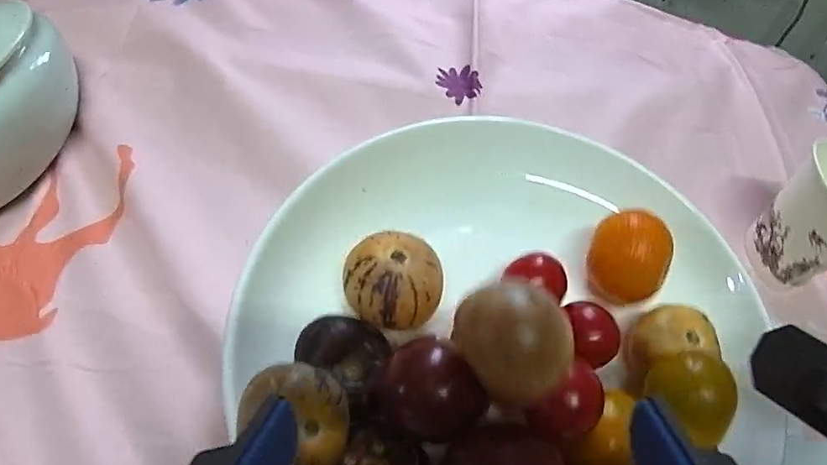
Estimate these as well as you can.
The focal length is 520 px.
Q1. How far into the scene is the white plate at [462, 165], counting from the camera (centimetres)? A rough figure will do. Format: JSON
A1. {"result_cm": 26}

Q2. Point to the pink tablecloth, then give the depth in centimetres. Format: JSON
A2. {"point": [295, 83], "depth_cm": 28}

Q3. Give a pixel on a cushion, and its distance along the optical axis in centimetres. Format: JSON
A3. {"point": null, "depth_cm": null}

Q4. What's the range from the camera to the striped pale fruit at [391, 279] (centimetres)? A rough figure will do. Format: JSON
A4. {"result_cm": 20}

